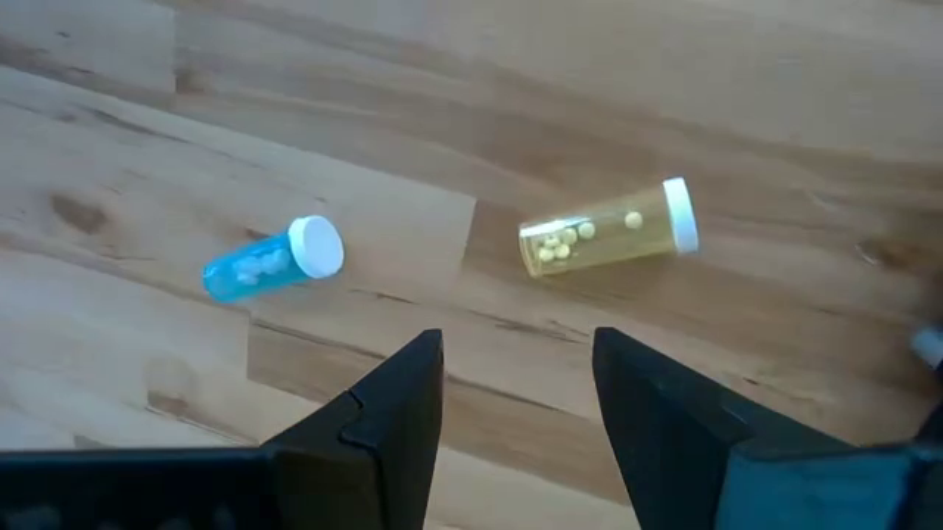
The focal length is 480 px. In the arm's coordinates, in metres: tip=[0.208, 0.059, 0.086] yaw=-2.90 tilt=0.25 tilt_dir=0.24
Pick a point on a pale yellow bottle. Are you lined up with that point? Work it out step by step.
Pale yellow bottle: at (640, 225)
Spot straight below the gripper: (566, 231)
Offset right in the picture ≈ 0.029 m
Offset up in the picture ≈ 0.003 m
Picture right, in the arm's axes = (cos(yaw), sin(yaw)) = (cos(-2.90), sin(-2.90)) = (-0.971, -0.239)
Picture up, in the arm's axes = (-sin(yaw), cos(yaw)) = (0.239, -0.971)
Move = offset right × picture right + offset up × picture up = 0.029 × (-0.971, -0.239) + 0.003 × (0.239, -0.971) = (-0.027, -0.010) m
Target = tip + move = (0.208, 0.059) + (-0.027, -0.010) = (0.181, 0.049) m
Length of the move = √((-0.027)² + (-0.010)²) = 0.029 m
Lined up (within 0.02 m)? 0.029 ≥ 0.02, so no
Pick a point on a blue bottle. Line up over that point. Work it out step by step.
Blue bottle: at (299, 255)
Spot straight below the gripper: (566, 231)
Offset right in the picture ≈ -0.106 m
Offset up in the picture ≈ -0.010 m
Picture right, in the arm's axes = (cos(yaw), sin(yaw)) = (cos(-2.90), sin(-2.90)) = (-0.971, -0.239)
Picture up, in the arm's axes = (-sin(yaw), cos(yaw)) = (0.239, -0.971)
Move = offset right × picture right + offset up × picture up = -0.106 × (-0.971, -0.239) + (-0.010) × (0.239, -0.971) = (0.101, 0.035) m
Target = tip + move = (0.208, 0.059) + (0.101, 0.035) = (0.309, 0.094) m
Length of the move = √(0.101² + 0.035²) = 0.107 m
Already lined up (within 0.02 m)? 0.107 ≥ 0.02, so no
